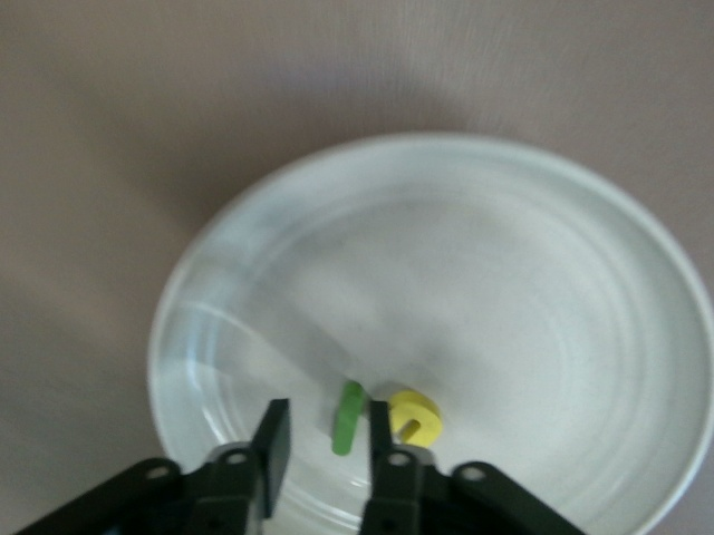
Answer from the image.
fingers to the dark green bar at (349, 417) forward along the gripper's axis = 1 cm.
